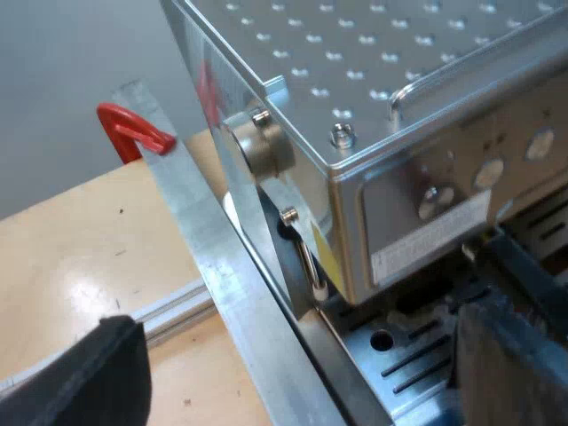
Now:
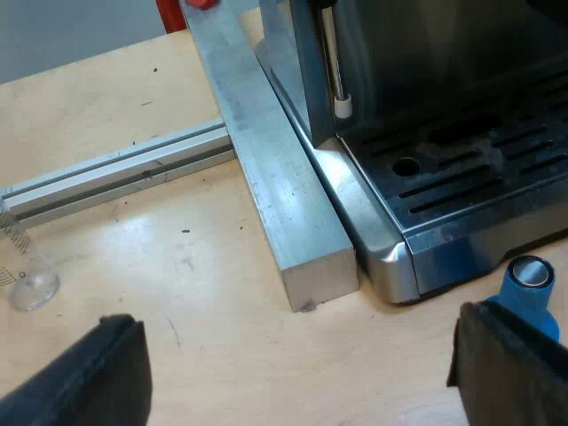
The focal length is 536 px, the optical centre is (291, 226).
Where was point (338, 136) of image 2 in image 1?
[317, 308]
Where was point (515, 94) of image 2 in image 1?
[460, 253]
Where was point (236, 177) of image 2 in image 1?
[222, 334]
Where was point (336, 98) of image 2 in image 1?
[314, 287]
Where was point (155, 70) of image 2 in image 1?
[121, 211]
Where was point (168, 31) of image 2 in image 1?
[124, 162]
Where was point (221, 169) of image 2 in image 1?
[207, 326]
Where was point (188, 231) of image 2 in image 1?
[189, 400]
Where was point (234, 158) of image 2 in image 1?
[217, 316]
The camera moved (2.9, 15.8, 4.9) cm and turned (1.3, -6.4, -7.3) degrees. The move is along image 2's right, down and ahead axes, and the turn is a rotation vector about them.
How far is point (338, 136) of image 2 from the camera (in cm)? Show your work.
In image 1: (317, 308)
Lens distortion: small
Without the rotation = (317, 308) rotated by (-1.3, 6.4, 7.3) degrees = (366, 328)
Shift in y = 328 − 136 = 192 px
Pixels from centre = 328 − 226 = 102 px
Depth = (focal length × move down − pixels from centre × move ahead) ÷ shift = (536 × 15.8 − 102 × 4.9) ÷ 192 = (8468.8 − 499.8) ÷ 192 = 7969 ÷ 192 = 41.5 cm
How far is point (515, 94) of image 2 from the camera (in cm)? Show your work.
In image 1: (460, 253)
Lens distortion: small
Without the rotation = (460, 253) rotated by (-1.3, 6.4, 7.3) degrees = (523, 293)
Shift in y = 293 − 94 = 199 px
Pixels from centre = 293 − 226 = 67 px
Depth = (focal length × move down − pixels from centre × move ahead) ÷ shift = (536 × 15.8 − 67 × 4.9) ÷ 199 = (8468.8 − 328.3) ÷ 199 = 8140.5 ÷ 199 = 40.9 cm
